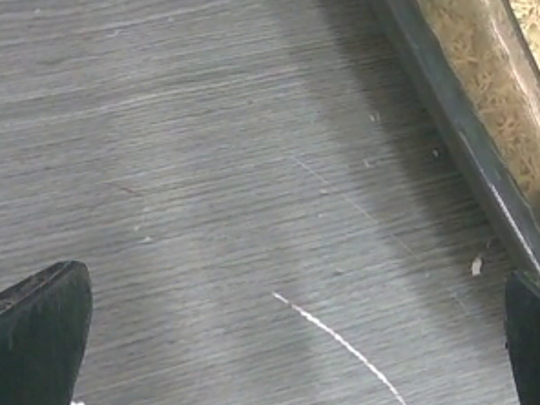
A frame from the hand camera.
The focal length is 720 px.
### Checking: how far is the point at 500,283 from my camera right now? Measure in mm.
327 mm

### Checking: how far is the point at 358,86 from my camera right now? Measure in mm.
332 mm

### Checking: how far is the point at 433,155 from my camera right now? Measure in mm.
332 mm

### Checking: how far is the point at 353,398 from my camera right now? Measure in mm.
310 mm

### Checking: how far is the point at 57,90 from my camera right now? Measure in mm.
314 mm

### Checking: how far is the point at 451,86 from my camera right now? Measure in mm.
267 mm

